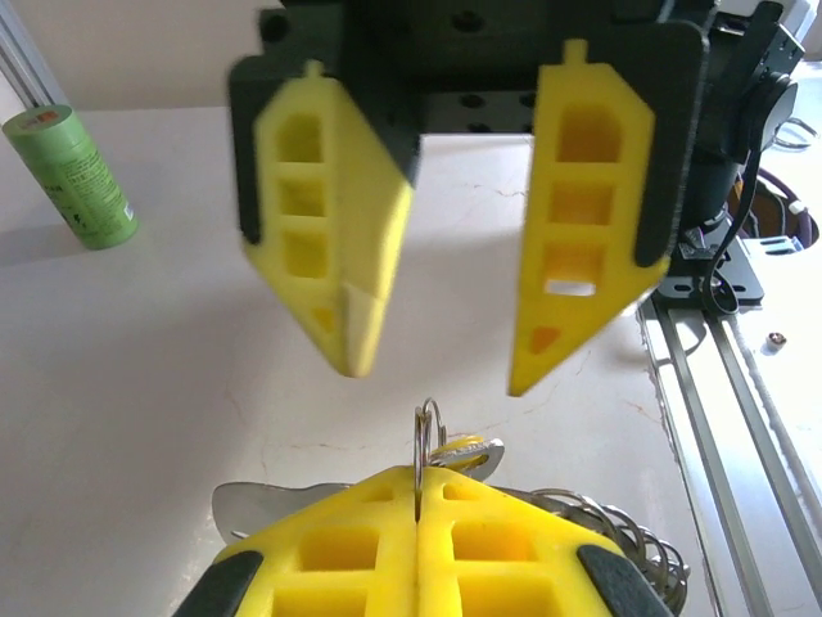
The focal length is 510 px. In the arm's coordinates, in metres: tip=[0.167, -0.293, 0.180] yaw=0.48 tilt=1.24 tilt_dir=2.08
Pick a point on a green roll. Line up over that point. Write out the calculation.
Green roll: pixel (49, 138)
Going straight down, the gripper lands: below the picture
Offset right in the picture ≈ -0.272 m
Offset up in the picture ≈ 0.303 m
Picture right, in the arm's axes = (cos(yaw), sin(yaw)) = (cos(0.48), sin(0.48)) = (0.887, 0.462)
Picture up, in the arm's axes = (-sin(yaw), cos(yaw)) = (-0.462, 0.887)
Move = offset right × picture right + offset up × picture up = -0.272 × (0.887, 0.462) + 0.303 × (-0.462, 0.887) = (-0.381, 0.143) m
Goal = tip + move = (0.167, -0.293) + (-0.381, 0.143) = (-0.214, -0.150) m
Distance to move = √((-0.381)² + 0.143²) = 0.407 m
Lined up before moving (within 0.02 m)? 0.407 ≥ 0.02, so no
